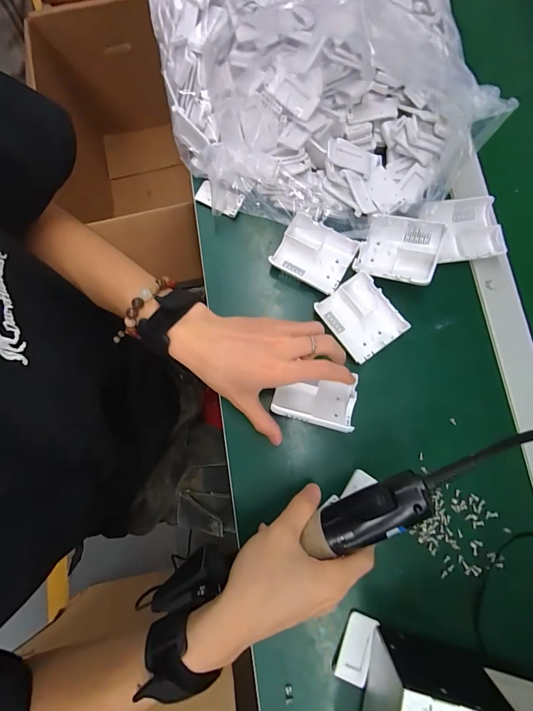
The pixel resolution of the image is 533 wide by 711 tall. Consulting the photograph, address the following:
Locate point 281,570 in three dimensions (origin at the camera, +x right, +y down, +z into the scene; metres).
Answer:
(0.011, 0.156, 0.248)

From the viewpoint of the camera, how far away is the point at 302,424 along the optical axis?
0.37m

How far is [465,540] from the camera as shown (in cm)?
33.1

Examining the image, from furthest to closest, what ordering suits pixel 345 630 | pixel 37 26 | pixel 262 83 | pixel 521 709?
pixel 37 26 → pixel 262 83 → pixel 345 630 → pixel 521 709

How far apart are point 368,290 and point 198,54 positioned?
0.31m

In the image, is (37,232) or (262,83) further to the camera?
(262,83)

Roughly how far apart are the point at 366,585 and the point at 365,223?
373mm

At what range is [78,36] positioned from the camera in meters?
0.98

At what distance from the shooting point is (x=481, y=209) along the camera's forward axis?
1.264 feet

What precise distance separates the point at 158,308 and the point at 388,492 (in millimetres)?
239

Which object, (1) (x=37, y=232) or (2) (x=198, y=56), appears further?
(2) (x=198, y=56)

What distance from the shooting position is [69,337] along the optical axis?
28.0 cm

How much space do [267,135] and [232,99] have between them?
54 mm

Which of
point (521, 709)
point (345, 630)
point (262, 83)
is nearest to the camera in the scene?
point (521, 709)

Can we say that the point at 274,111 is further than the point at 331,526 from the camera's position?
Yes

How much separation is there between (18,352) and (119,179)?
4.272 ft

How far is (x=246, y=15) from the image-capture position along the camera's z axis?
1.174ft

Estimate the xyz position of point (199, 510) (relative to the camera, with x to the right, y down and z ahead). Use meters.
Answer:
(-0.085, 0.198, 0.435)

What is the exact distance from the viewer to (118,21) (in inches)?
38.32

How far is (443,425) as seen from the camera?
37.0 cm

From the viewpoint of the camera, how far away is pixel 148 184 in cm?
128.9

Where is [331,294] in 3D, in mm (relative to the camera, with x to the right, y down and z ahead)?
(70, -66, 368)

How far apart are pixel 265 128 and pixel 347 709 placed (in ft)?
1.88
